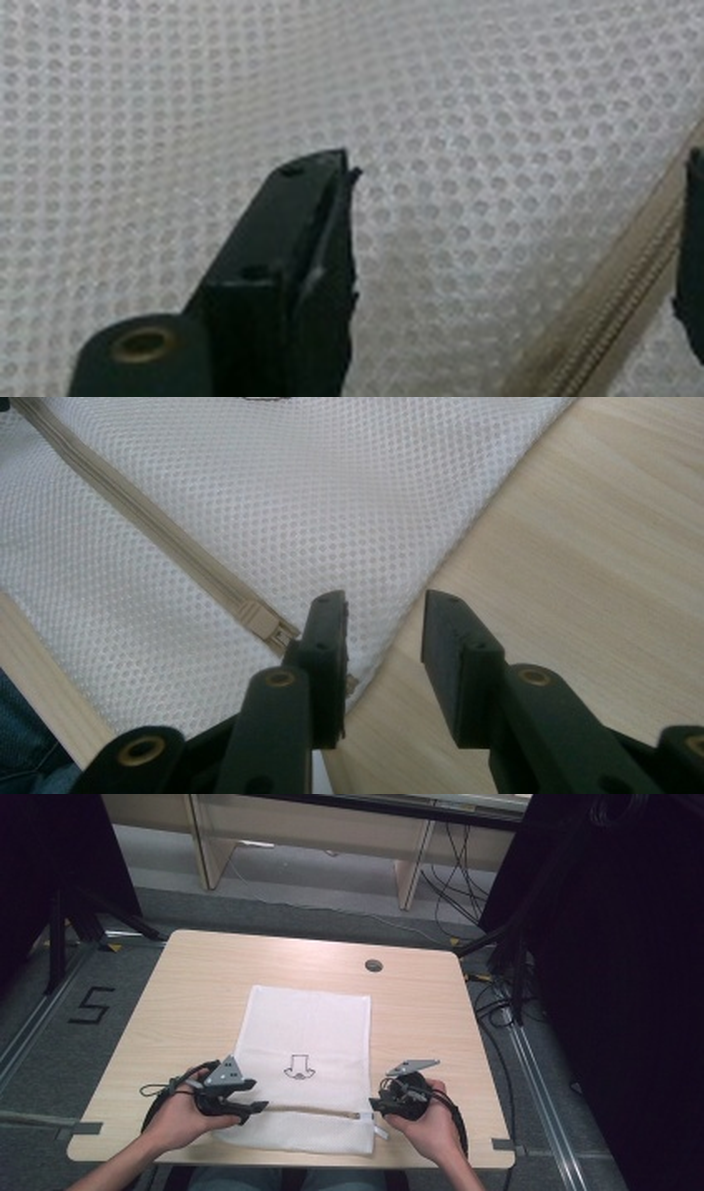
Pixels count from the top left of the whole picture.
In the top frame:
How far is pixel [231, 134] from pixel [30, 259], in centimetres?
approx 4.4 centimetres
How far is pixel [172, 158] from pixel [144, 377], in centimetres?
approx 9.7 centimetres
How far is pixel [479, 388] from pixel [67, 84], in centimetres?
approx 10.6 centimetres
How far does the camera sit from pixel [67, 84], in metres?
Roughly 0.168 metres from the viewpoint.
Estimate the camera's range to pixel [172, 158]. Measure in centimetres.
Around 15.9 centimetres.
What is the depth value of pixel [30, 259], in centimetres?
Maybe 15.1 centimetres.
